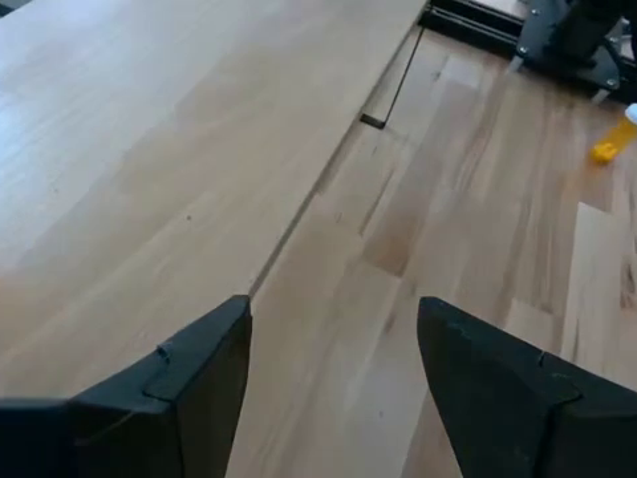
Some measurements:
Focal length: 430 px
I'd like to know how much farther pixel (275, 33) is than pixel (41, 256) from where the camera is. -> 10.0 cm
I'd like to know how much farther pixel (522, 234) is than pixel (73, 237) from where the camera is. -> 23.6 cm
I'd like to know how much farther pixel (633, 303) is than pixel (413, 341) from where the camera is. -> 5.2 cm
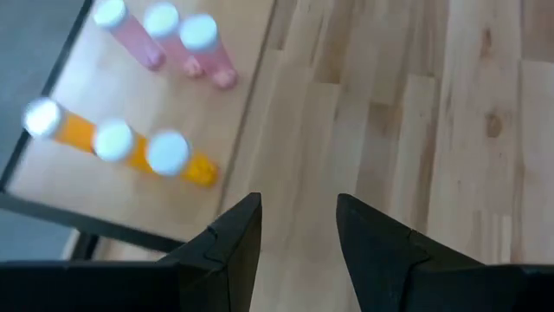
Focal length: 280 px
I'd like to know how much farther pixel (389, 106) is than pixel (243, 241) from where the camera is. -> 30.4 cm
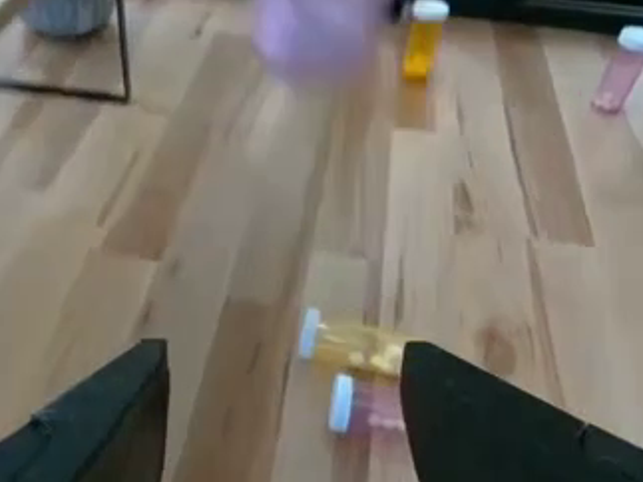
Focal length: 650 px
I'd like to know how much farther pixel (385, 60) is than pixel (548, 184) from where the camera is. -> 10.6 cm
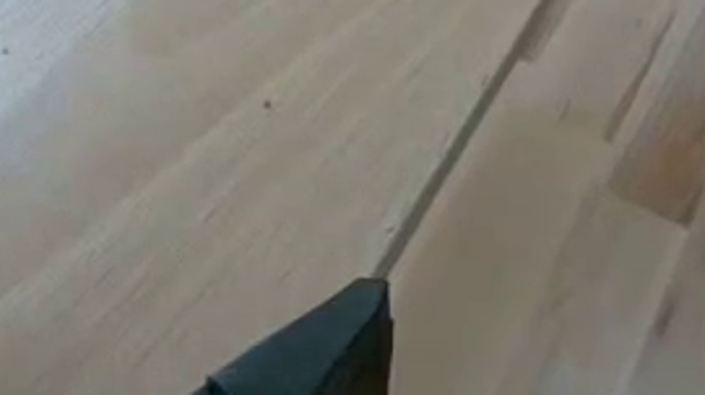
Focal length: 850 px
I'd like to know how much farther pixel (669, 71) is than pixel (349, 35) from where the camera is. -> 18.1 cm
